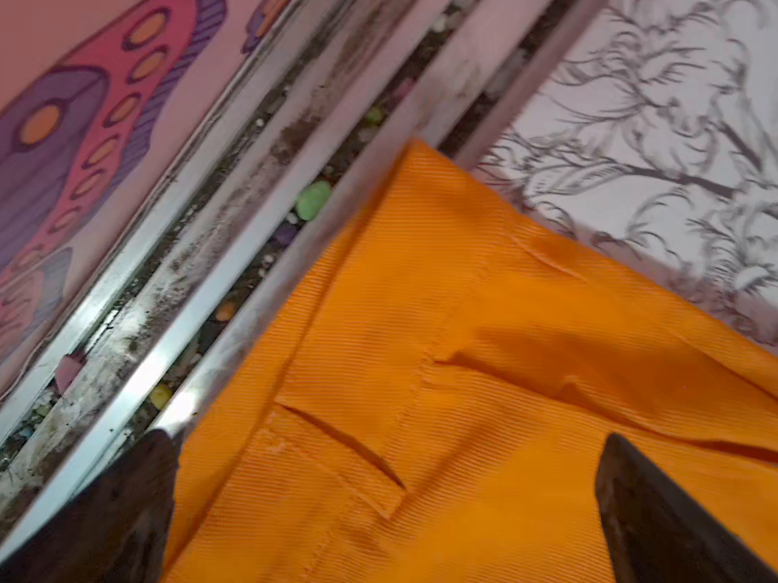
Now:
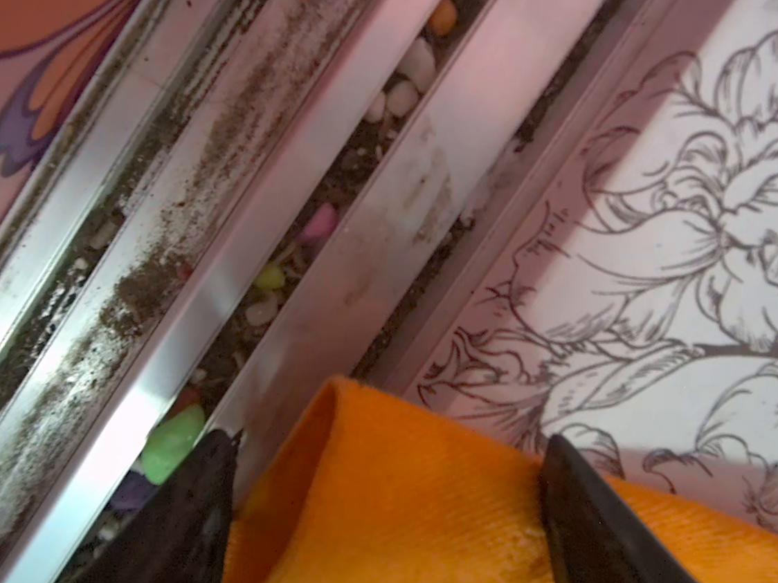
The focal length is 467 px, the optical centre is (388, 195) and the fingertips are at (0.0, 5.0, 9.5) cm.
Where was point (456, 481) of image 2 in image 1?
[471, 197]
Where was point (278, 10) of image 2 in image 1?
out of view
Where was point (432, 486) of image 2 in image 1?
[455, 197]
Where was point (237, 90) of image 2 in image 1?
[360, 22]
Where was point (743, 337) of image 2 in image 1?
[658, 165]
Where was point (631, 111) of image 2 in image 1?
[585, 26]
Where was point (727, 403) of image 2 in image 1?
[649, 209]
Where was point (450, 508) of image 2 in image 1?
[467, 208]
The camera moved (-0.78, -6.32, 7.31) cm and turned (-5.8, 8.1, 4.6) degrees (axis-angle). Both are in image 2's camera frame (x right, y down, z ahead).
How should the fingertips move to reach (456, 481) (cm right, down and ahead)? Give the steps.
In image 1: (471, 197)
Lens distortion: small
With the camera's turn undone = (471, 197) rotated by (5.8, -8.1, -4.6) degrees = (402, 146)
Shift in y = 146 − 481 = -335 px
Pixels from centre = 146 − 195 = -49 px
Depth = (focal length × move down − pixels from centre × move ahead) ÷ shift = (467 × (-6.32) − (-49) × 7.31) ÷ (-335) = (-2951.44 − (-358.19)) ÷ (-335) = -2593.25 ÷ (-335) = 7.7 cm
Right of the camera ≈ 1.1 cm
Down from the camera ≈ 4.4 cm
From the fingertips = (right, down, depth) − fingertips = (1.1, 4.4, 7.7) − (0.0, 5.0, 9.5) = (1.1, -0.6, -1.8) cm
Between the fingers? maybe
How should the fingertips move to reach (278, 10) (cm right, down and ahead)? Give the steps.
In image 1: out of view, so can't triangulate
Estimated depth ≈ 11.7 cm
Right of the camera ≈ -2.7 cm
Down from the camera ≈ -4.3 cm
From the fingertips = (right, down, depth) − fingertips = (-2.7, -4.3, 11.7) − (0.0, 5.0, 9.5) = (-2.7, -9.3, 2.2) cm
Between the fingers? no
